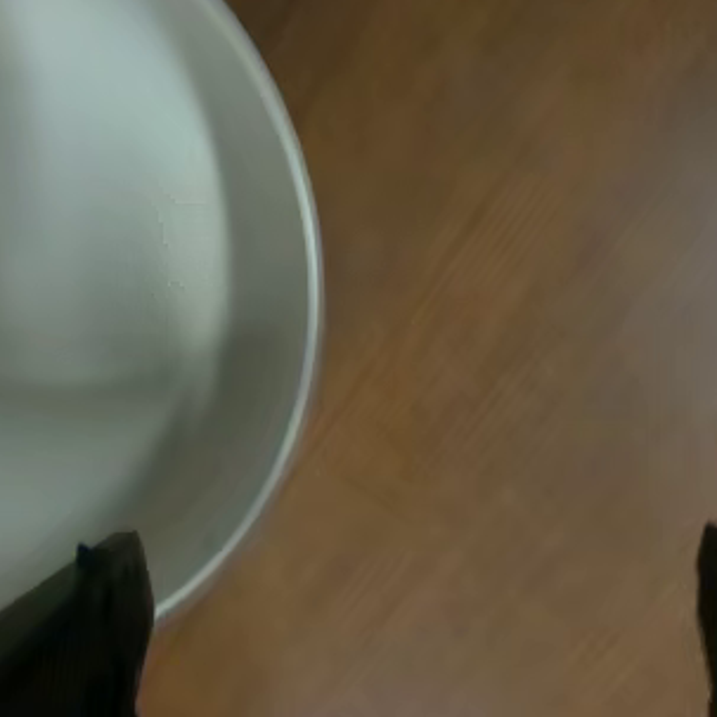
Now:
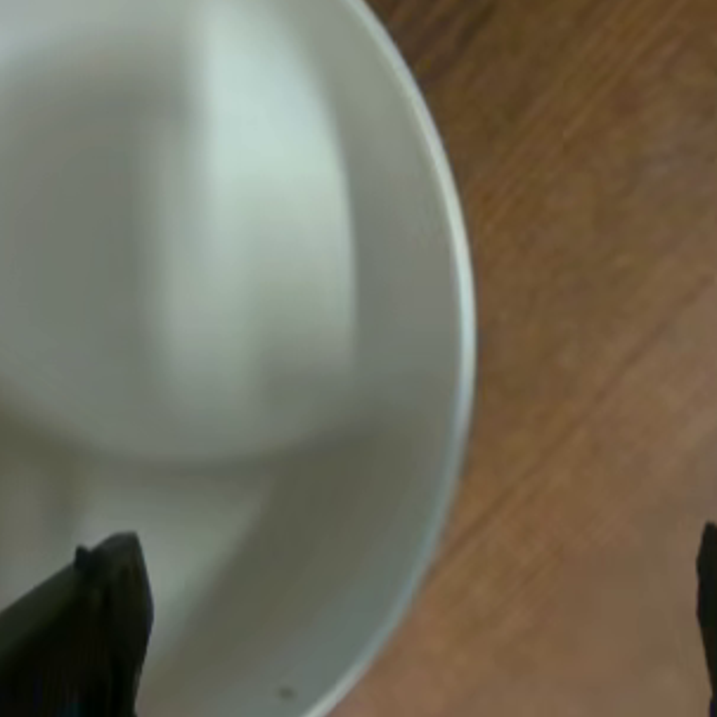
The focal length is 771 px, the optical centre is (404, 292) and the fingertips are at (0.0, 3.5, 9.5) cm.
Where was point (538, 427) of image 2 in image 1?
[388, 309]
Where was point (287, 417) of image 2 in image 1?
[167, 347]
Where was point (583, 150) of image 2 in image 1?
[398, 86]
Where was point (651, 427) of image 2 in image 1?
[474, 299]
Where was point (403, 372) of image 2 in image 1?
[267, 298]
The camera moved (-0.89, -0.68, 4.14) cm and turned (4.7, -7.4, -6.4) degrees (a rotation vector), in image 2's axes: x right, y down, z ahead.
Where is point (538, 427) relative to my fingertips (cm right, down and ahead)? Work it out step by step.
Same point in image 1: (388, 309)
Lens distortion: small
Corrected for the turn = (388, 309) rotated by (-4.7, 7.4, 6.4) degrees = (483, 376)
Disparity in x = 483 - 538 = -55 px
Pixels from centre = 483 - 404 = 79 px
Depth = (focal length * move right - pixels from centre * move ahead) / disparity = (771 * (-0.89) - 79 * 4.14) / (-55) = (-686.19 - 327.06) / (-55) = -1013.25 / (-55) = 18.4 cm
Right of the camera = (x - centre x) * depth / focal length = (538 - 404) * 18.4 / 771 = 3.2 cm
Down from the camera = (y - centre y) * depth / focal length = (427 - 292) * 18.4 / 771 = 3.2 cm
Offset = (right, down, depth) - fingertips = (3.2, 3.2, 18.4) - (0.0, 3.5, 9.5) = (3.2, -0.3, 8.9) cm
Between the fingers? no
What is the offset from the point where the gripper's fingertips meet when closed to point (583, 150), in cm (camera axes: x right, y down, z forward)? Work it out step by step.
Same point in image 1: (398, 86)
Lens distortion: small
Corrected for the turn = (398, 86) rotated by (-4.7, 7.4, 6.4) degrees = (516, 157)
Disparity in x = 516 - 583 = -67 px
Pixels from centre = 516 - 404 = 112 px
Depth = (focal length * move right - pixels from centre * move ahead) / disparity = (771 * (-0.89) - 112 * 4.14) / (-67) = (-686.19 - 463.68) / (-67) = -1149.87 / (-67) = 17.2 cm
Right of the camera = (x - centre x) * depth / focal length = (583 - 404) * 17.2 / 771 = 4.0 cm
Down from the camera = (y - centre y) * depth / focal length = (150 - 292) * 17.2 / 771 = -3.2 cm
Offset = (right, down, depth) - fingertips = (4.0, -3.2, 17.2) - (0.0, 3.5, 9.5) = (4.0, -6.7, 7.7) cm
Between the fingers? no
